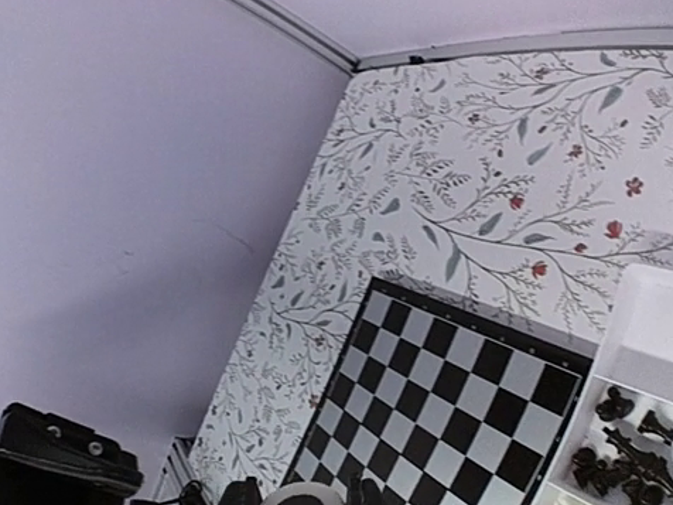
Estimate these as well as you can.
### Find the distance between the spot at <77, 252> and the camera.
(A) 64 cm (B) 35 cm
(A)

### how much deeper in the frame is the spot at <431, 113> than the spot at <386, 367>
(A) 10 cm (B) 4 cm (C) 7 cm
(A)

### Which is nearest the camera out of the spot at <236, 244> and the spot at <605, 352>?
(A) the spot at <236, 244> (B) the spot at <605, 352>
(B)

### In three-dimensional space, how far apart are the spot at <236, 244> and the spot at <632, 202>?
(A) 115 cm (B) 60 cm (C) 31 cm
(B)

